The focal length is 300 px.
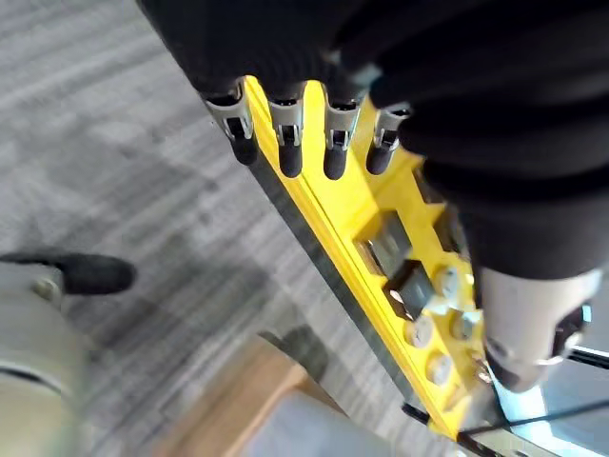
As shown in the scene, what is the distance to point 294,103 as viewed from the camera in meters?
0.127

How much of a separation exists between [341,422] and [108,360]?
0.436 m

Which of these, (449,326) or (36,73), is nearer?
(36,73)

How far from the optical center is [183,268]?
64.1 cm

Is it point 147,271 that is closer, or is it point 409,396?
point 147,271

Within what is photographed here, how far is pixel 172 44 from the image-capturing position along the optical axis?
0.226ft

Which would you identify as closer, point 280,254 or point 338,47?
point 338,47

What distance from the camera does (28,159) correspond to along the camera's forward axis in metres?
0.522

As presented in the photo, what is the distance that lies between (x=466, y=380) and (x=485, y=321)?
0.934 m

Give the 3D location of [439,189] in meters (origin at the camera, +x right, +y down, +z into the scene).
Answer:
(0.031, -0.013, 0.073)

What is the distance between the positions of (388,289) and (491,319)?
1.743ft

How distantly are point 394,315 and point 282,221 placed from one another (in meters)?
0.358

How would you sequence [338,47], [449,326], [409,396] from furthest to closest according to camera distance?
[409,396]
[449,326]
[338,47]

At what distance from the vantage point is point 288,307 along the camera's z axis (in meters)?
0.755

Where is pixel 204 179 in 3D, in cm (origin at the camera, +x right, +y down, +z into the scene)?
(-24.2, -14.8, 67.7)

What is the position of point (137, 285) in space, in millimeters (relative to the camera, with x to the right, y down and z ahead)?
(-344, 80, 594)

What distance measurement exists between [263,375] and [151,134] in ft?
1.830

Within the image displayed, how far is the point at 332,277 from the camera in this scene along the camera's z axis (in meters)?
0.843

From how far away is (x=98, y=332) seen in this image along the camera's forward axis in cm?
55.1

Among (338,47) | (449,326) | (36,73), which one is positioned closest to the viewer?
(338,47)

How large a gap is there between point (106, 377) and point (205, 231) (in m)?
0.330

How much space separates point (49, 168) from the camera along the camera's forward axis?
538mm

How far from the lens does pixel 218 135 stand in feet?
2.307
